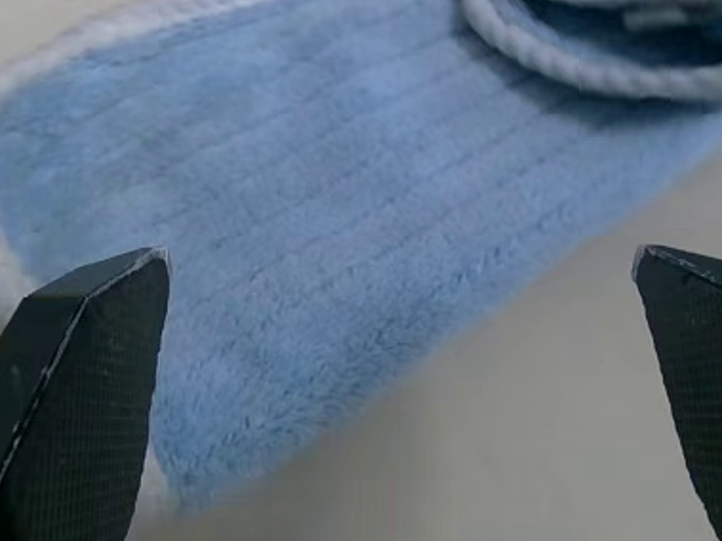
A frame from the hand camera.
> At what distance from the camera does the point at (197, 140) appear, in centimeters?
17.1
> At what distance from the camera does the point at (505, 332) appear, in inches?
6.4
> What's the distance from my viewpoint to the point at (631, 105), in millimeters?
194
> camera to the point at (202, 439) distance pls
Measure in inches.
5.2
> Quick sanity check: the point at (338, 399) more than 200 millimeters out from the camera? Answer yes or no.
no
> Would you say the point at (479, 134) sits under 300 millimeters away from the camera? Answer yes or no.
yes
